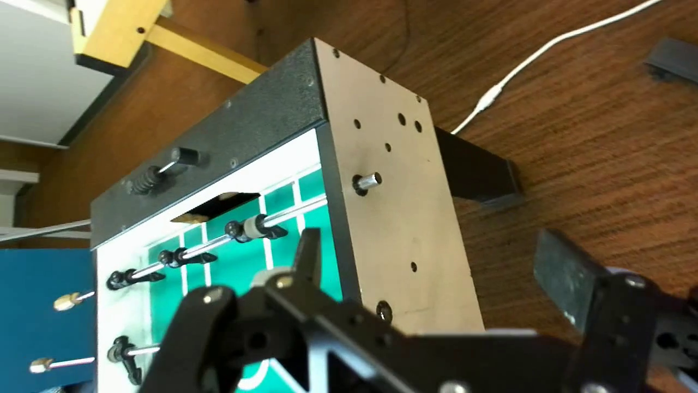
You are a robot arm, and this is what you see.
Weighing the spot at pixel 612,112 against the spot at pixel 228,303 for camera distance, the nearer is the spot at pixel 228,303.
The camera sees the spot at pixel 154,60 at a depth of 2594 mm.
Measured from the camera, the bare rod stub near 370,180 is 455 mm away.
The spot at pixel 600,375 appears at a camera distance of 72 mm.
